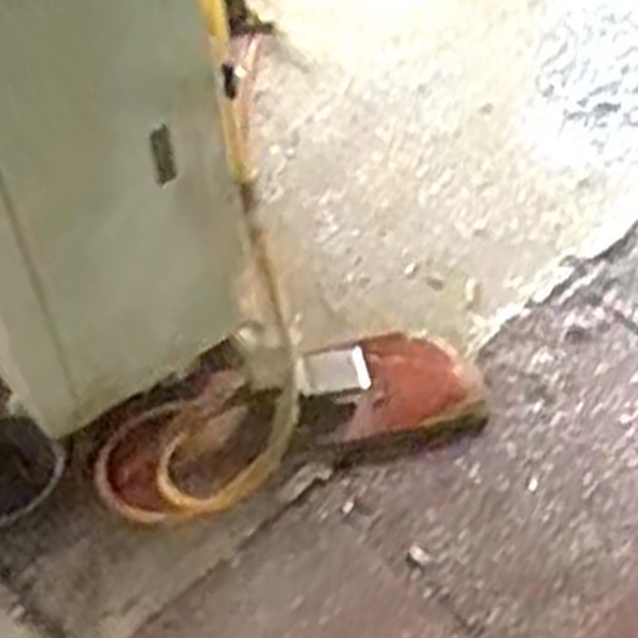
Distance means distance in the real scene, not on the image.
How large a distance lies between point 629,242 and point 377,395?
549mm

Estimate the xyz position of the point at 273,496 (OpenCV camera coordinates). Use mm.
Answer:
(-63, 245, 1795)

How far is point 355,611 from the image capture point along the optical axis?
5.525 feet

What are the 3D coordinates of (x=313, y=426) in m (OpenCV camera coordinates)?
(-0.008, 0.151, 1.821)

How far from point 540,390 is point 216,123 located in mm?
650

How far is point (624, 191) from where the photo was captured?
7.226ft

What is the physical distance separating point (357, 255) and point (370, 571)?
575mm

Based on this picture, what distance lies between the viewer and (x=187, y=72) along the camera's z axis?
1483 mm

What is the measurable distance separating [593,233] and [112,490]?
900mm

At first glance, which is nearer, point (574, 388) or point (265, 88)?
point (574, 388)

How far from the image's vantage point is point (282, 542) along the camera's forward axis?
175.5 centimetres

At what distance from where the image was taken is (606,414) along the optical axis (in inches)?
73.47

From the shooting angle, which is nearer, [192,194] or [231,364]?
[192,194]

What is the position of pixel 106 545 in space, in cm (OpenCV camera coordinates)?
(-28.5, 30.5, 174.1)

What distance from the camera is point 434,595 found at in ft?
5.513

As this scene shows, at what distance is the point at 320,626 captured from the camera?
167.7 cm

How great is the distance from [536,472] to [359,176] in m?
0.660

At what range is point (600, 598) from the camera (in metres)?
1.687

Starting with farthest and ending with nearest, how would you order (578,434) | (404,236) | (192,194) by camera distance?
(404,236) > (578,434) > (192,194)

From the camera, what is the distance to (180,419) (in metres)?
1.831

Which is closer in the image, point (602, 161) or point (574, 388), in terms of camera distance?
point (574, 388)

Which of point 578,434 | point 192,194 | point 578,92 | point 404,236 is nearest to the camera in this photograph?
point 192,194

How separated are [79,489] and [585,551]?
0.691m
